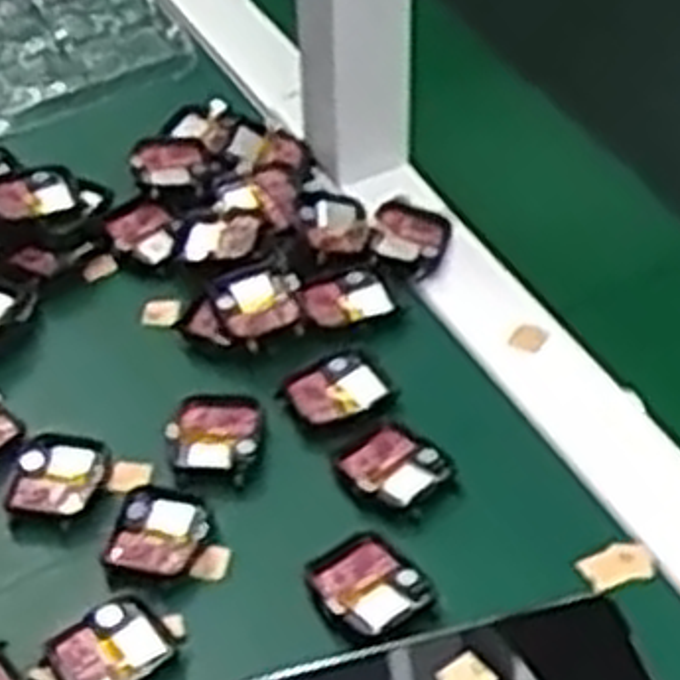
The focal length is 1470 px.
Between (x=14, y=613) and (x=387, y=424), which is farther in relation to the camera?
(x=387, y=424)

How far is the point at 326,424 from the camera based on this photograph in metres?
0.612

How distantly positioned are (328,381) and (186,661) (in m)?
0.147

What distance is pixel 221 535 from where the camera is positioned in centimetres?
57.1

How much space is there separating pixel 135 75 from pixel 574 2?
0.238m

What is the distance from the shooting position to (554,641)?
1.705ft

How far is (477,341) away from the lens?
65.4 cm

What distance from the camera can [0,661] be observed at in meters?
0.527

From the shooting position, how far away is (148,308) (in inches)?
26.25

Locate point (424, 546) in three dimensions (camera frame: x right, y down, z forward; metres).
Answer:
(0.032, 0.080, 0.563)

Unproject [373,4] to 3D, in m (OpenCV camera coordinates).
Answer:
(0.015, -0.154, 0.681)

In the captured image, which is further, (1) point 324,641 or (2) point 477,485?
(2) point 477,485

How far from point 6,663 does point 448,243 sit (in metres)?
0.286

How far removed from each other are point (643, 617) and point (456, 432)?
112mm

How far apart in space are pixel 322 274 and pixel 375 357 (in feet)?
0.198

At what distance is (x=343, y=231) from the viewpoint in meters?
0.694

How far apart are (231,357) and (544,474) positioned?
0.479 feet

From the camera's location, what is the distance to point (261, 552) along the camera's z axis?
56.7cm

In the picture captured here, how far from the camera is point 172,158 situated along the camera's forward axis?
0.727m

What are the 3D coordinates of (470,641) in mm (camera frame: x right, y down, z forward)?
(47, 109, 528)
